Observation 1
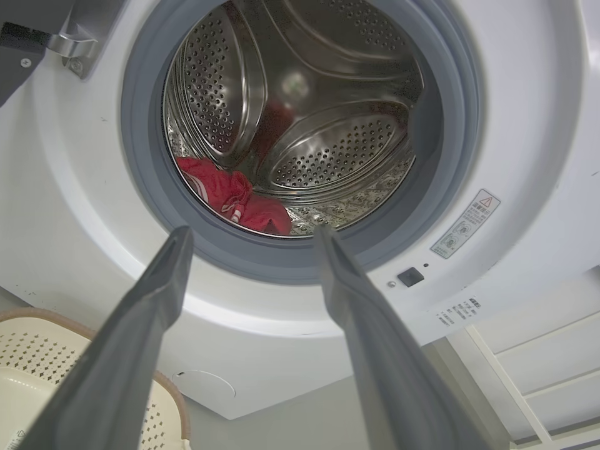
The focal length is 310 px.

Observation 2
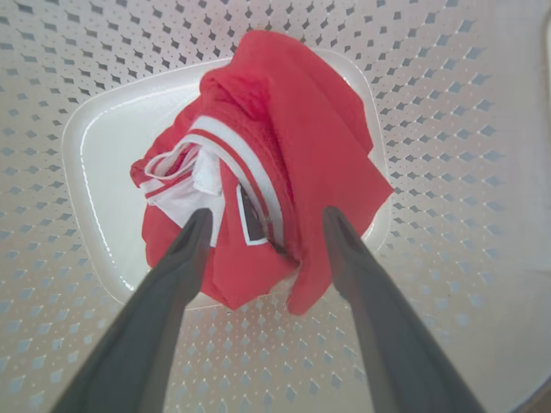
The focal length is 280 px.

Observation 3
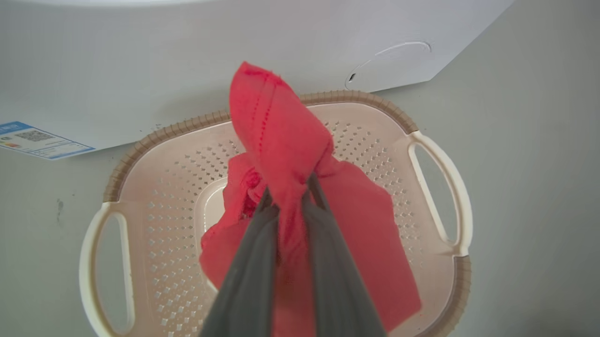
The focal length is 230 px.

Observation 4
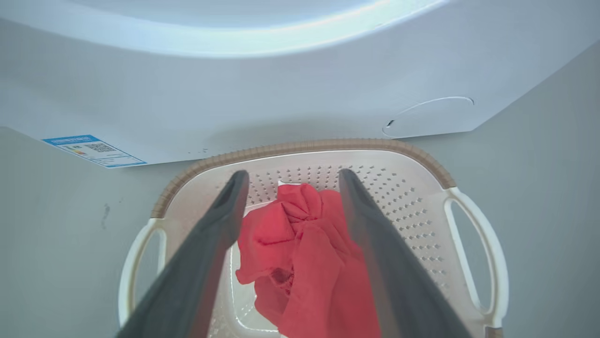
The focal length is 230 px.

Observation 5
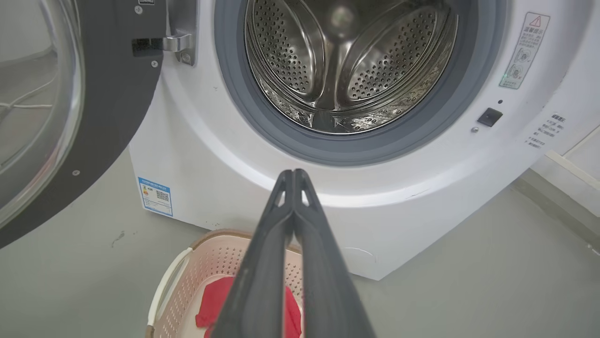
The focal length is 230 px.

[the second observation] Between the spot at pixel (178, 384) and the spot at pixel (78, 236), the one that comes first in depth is the spot at pixel (178, 384).
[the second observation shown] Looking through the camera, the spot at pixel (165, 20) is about 6.1 inches away.
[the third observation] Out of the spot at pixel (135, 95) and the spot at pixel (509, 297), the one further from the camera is the spot at pixel (509, 297).
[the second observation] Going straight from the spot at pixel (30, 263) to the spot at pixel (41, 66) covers 4.7 inches.
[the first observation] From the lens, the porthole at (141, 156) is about 12.1 inches away.
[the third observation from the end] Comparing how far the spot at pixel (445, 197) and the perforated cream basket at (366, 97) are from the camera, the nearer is the perforated cream basket at (366, 97).
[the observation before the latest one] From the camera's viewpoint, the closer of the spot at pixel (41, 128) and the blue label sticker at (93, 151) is the spot at pixel (41, 128).
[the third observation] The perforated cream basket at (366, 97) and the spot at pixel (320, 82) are 3.4 inches apart.
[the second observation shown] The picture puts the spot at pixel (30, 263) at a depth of 6.7 inches.
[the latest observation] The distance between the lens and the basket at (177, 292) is 14.6 inches.
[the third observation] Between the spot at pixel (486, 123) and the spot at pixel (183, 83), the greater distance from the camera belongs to the spot at pixel (486, 123).
